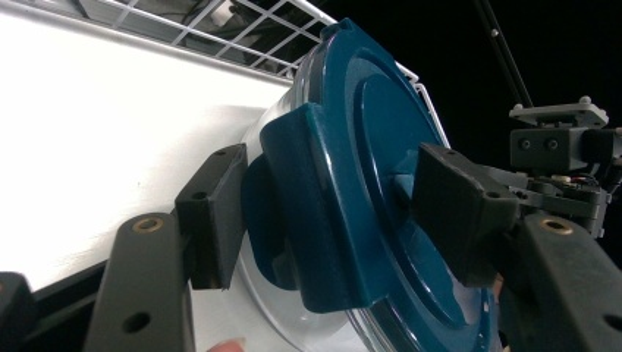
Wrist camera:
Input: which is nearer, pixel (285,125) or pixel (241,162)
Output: Pixel (285,125)
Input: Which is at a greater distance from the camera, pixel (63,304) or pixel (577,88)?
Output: Pixel (577,88)
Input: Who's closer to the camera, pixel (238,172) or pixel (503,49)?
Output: Pixel (238,172)
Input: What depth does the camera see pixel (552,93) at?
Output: Approx. 40.3 inches
